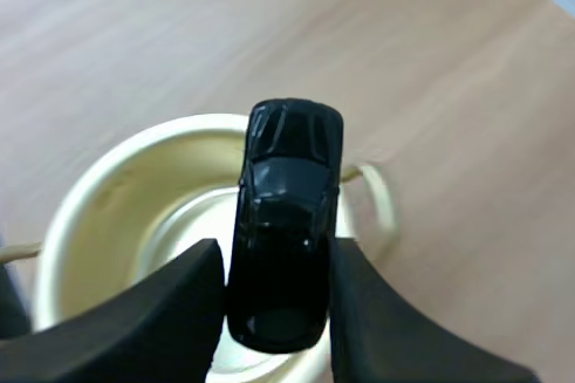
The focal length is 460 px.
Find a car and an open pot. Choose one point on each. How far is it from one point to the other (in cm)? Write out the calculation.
Car: at (288, 200), depth ≈ 11.1 cm
Open pot: at (104, 162), depth ≈ 25.8 cm
Offset in the image plane ≈ 11.8 cm
Depth offset = 25.8 - 11.1 = 14.7 cm
Total distance = sqrt(offset in the image plane^2 + depth offset^2) = sqrt(11.8^2 + 14.7^2) = 18.9 cm
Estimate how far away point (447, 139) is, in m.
0.331
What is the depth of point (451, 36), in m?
0.370
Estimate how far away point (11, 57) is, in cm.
38.9
